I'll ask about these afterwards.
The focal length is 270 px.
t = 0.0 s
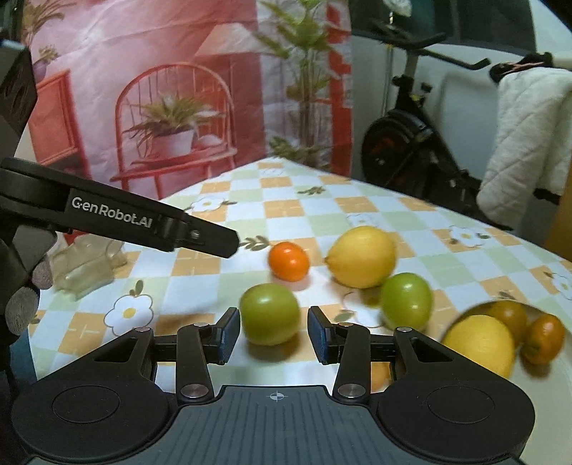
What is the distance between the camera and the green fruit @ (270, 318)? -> About 0.176 metres.
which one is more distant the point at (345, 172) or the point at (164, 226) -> The point at (345, 172).
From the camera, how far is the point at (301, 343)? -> About 0.197 metres.
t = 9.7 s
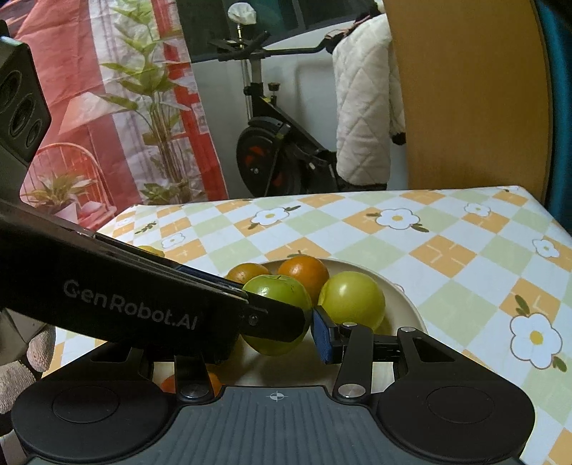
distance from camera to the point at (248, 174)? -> About 1.404 metres.
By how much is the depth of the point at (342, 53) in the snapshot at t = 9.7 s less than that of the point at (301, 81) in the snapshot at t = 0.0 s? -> 0.238 metres.
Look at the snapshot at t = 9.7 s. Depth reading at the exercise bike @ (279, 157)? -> About 1.179 metres.
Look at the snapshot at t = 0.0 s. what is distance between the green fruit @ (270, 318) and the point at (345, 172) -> About 1.052 metres.
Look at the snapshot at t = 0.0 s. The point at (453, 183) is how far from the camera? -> About 0.700 metres.
